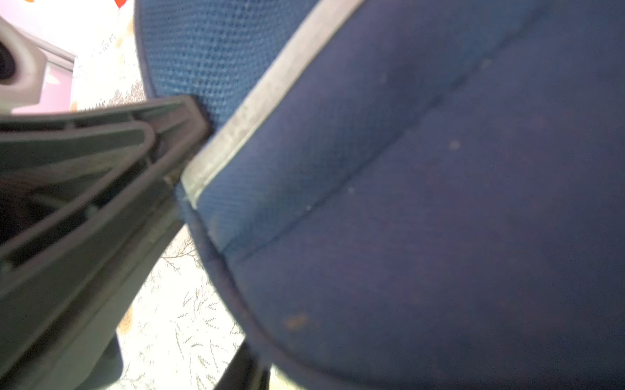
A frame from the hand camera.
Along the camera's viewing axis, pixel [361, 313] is 4cm out.
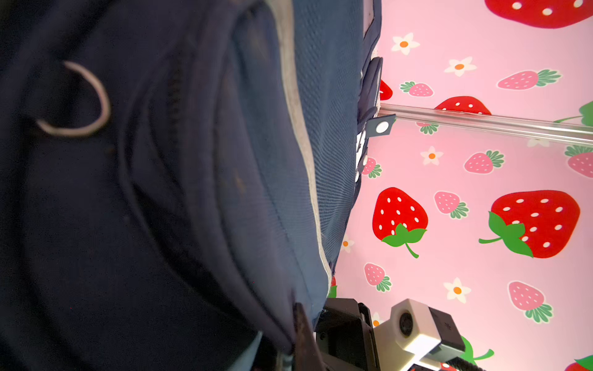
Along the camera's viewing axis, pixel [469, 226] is 62cm out.
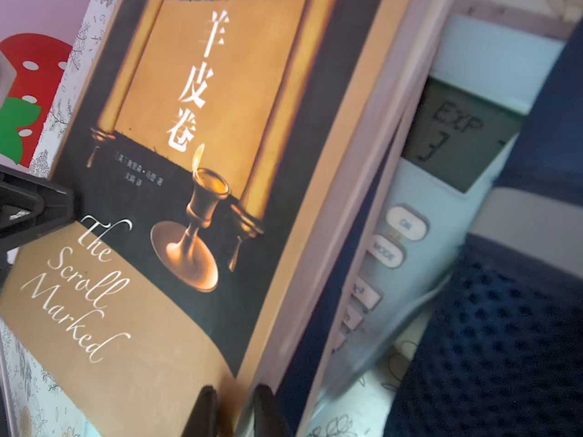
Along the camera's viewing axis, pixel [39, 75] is 32cm out.
